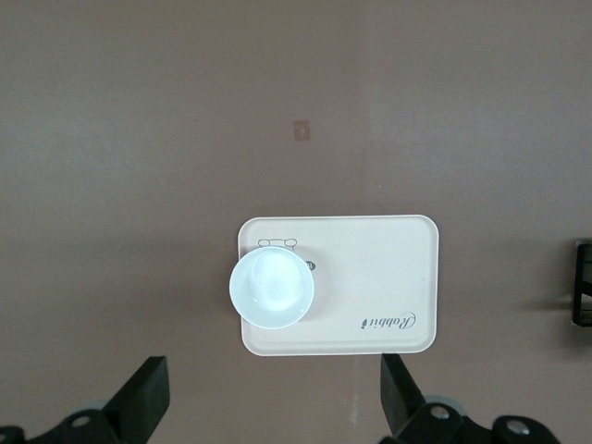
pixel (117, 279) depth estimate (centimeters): 56.2
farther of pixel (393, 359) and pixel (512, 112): pixel (512, 112)
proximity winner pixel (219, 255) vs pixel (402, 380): pixel (402, 380)
